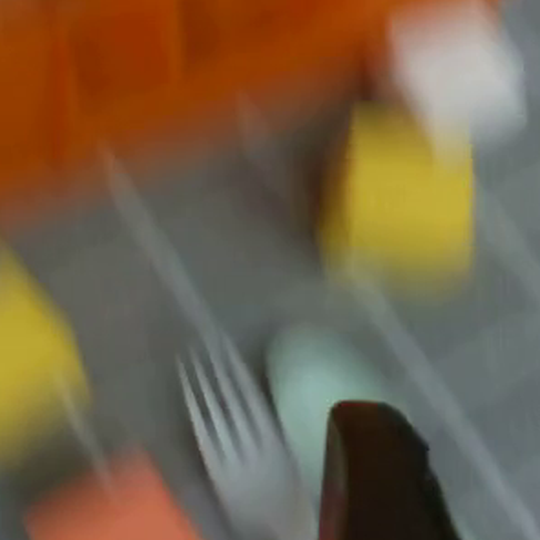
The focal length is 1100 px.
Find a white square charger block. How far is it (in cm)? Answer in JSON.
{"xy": [456, 73], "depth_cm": 38.1}
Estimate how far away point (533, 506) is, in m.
0.352
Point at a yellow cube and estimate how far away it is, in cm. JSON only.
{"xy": [396, 205], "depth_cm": 36.6}
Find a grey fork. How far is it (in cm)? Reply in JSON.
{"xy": [263, 493], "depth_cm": 34.2}
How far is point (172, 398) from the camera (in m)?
0.341
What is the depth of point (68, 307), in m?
0.348
